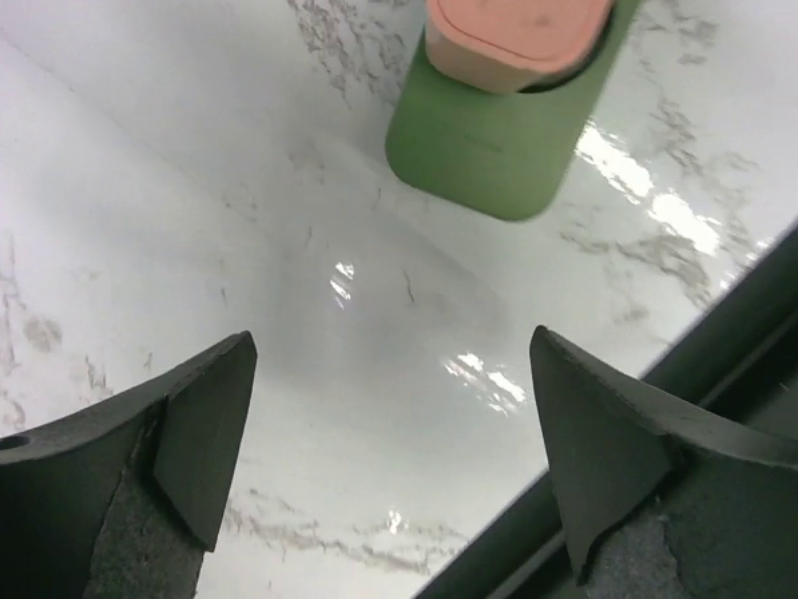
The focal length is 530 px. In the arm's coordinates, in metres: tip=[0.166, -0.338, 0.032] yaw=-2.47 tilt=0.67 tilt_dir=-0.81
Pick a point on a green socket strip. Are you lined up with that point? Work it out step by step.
Green socket strip: pixel (493, 154)
Where the gripper would land if lowered vertically: (396, 321)
Offset right in the picture ≈ 0.027 m
Offset up in the picture ≈ 0.053 m
Picture right, in the arm's axes = (cos(yaw), sin(yaw)) = (cos(-2.47), sin(-2.47)) = (-0.783, -0.622)
Picture up, in the arm's axes = (-sin(yaw), cos(yaw)) = (0.622, -0.783)
Move = offset right × picture right + offset up × picture up = 0.027 × (-0.783, -0.622) + 0.053 × (0.622, -0.783) = (0.012, -0.058) m
New position = tip + move = (0.166, -0.338) + (0.012, -0.058) = (0.178, -0.396) m
Distance to move = √(0.012² + (-0.058)²) = 0.059 m
Lined up (within 0.02 m)? 0.059 ≥ 0.02, so no
